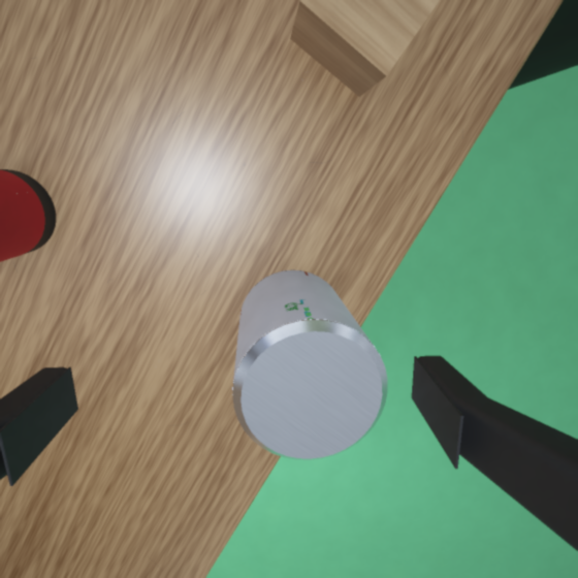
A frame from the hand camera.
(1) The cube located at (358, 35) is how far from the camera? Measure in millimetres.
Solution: approximately 197 millimetres
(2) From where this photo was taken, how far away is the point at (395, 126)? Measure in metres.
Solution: approximately 0.262 metres
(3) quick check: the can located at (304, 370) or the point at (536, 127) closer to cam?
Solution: the can located at (304, 370)
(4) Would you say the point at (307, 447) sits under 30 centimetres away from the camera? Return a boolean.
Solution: true
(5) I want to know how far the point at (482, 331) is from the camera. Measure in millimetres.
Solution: approximately 1221 millimetres
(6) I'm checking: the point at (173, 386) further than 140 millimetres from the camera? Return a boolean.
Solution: true
